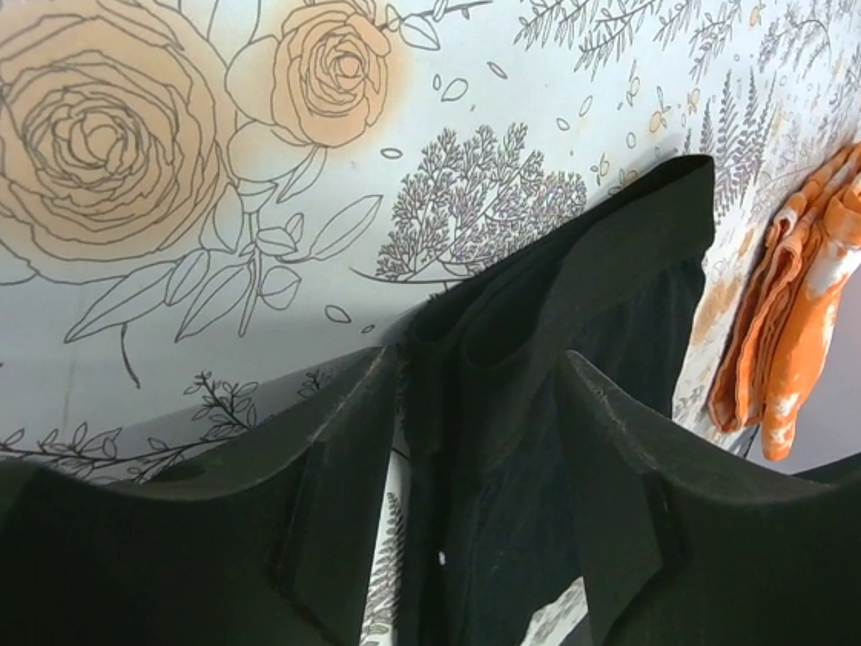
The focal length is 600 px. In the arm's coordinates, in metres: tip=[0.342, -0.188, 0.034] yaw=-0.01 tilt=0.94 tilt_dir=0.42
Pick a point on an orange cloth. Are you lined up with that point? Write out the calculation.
Orange cloth: at (817, 238)
Spot straight below the gripper: (473, 362)
Error right in the image ~ 0.359 m
Error up in the image ~ -0.095 m (as if seen from straight overhead; perspective puts the point's pixel above the landing spot)
Image right, in the arm's axes = (cos(yaw), sin(yaw)) = (cos(-0.01), sin(-0.01)) = (1.000, -0.010)
Image up, in the arm's axes = (-sin(yaw), cos(yaw)) = (0.010, 1.000)
Move = error right * image right + error up * image up = 0.359 * (1.000, -0.010) + (-0.095) * (0.010, 1.000) = (0.358, -0.099) m
Goal = tip + move = (0.342, -0.188) + (0.358, -0.099) = (0.700, -0.287) m
Distance to move = sqrt(0.358**2 + (-0.099)**2) = 0.371 m
Lined up (within 0.02 m)? 0.371 >= 0.02, so no
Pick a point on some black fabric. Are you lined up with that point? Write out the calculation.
Black fabric: at (608, 287)
Spot straight below the gripper: (473, 362)
Error right in the image ~ 0.076 m
Error up in the image ~ -0.015 m (as if seen from straight overhead; perspective puts the point's pixel above the landing spot)
Image right, in the arm's axes = (cos(yaw), sin(yaw)) = (cos(-0.01), sin(-0.01)) = (1.000, -0.010)
Image up, in the arm's axes = (-sin(yaw), cos(yaw)) = (0.010, 1.000)
Move = error right * image right + error up * image up = 0.076 * (1.000, -0.010) + (-0.015) * (0.010, 1.000) = (0.076, -0.016) m
Goal = tip + move = (0.342, -0.188) + (0.076, -0.016) = (0.418, -0.204) m
Distance to move = sqrt(0.076**2 + (-0.016)**2) = 0.078 m
Lined up (within 0.02 m)? 0.078 >= 0.02, so no
